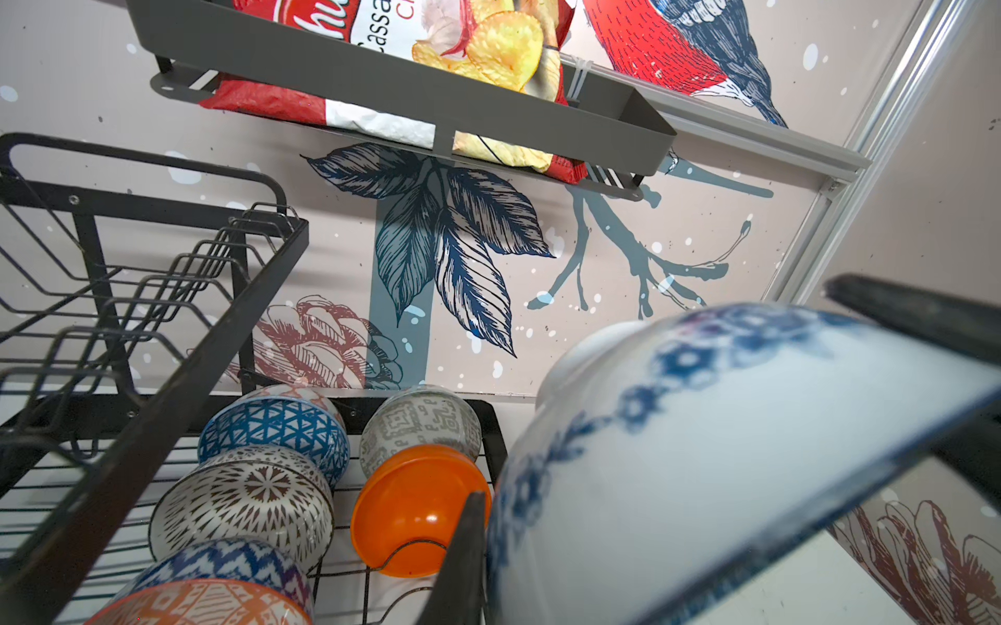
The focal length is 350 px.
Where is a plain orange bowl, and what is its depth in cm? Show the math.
Location: (412, 500)
Endpoints: (366, 563), (467, 457)
Size in the image = sqrt((467 - 366)^2 + (563 - 457)^2) = 146 px
Real size ≈ 11.4 cm
Distance from the camera = focal length * real size / size in the image = 350 * 11.4 / 146 = 27.3 cm
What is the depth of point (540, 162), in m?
0.296
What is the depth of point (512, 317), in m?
0.543
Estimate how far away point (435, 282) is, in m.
0.495
